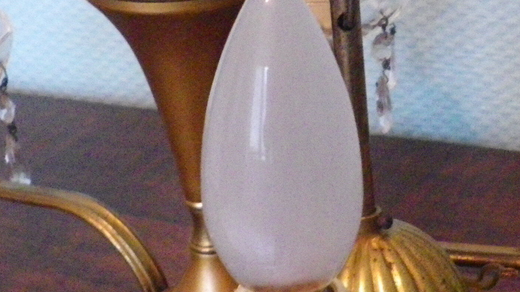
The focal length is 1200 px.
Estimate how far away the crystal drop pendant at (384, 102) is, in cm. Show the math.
Opposite edges: (385, 61), (385, 133)
Real span ≈ 3.7 cm
Apparent span = 133 - 61 = 72 px
Distance from the camera = focal length * real span / apparent span = 1200 * 3.7 / 72 = 61.7 cm
